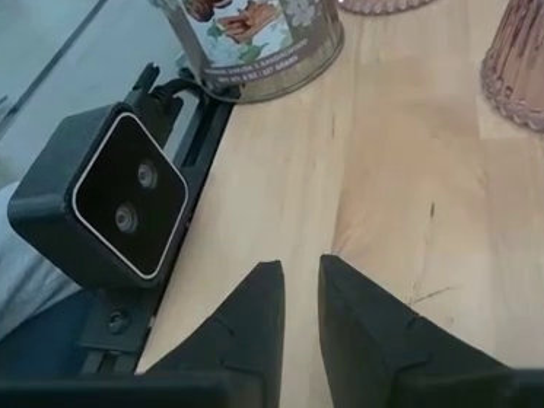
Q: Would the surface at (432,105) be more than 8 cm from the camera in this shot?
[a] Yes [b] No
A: a
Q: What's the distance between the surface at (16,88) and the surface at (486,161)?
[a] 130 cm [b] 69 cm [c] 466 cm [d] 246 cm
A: d
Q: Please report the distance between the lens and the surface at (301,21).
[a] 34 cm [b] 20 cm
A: b
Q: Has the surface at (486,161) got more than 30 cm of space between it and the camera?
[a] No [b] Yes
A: a
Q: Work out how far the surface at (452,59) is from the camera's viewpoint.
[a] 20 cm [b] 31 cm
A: a
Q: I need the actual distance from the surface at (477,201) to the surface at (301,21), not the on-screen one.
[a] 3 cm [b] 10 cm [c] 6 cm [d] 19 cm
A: b
